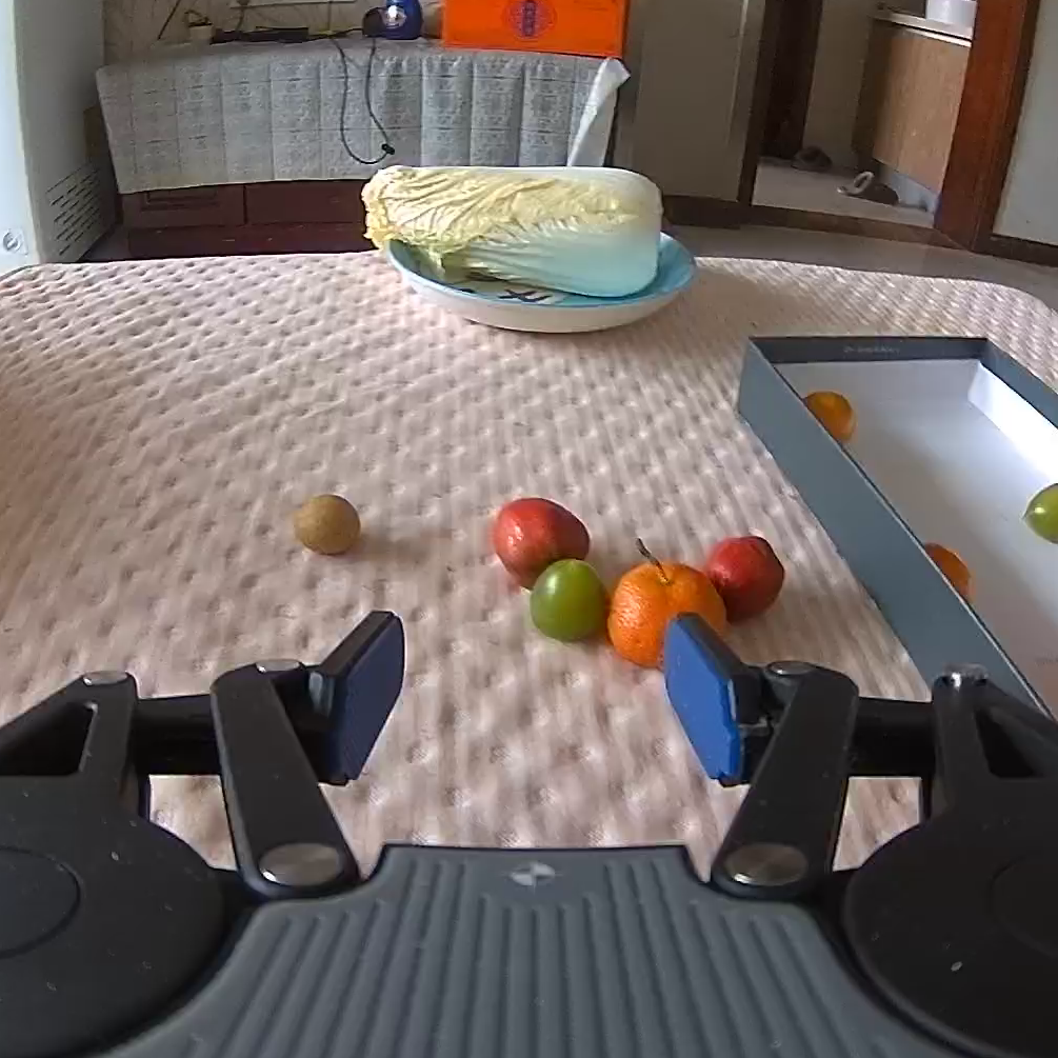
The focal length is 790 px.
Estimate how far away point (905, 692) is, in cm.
25.2
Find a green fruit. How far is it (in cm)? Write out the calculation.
Position in the image: (570, 601)
Edges: (569, 560), (569, 641)
Span in the image = 641 − 560 = 81 px
Actual span ≈ 2.8 cm
Depth = focal length × actual span ÷ span in the image = 790 × 2.8 ÷ 81 = 27.3 cm
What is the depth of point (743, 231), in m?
2.302
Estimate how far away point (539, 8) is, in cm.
154.6
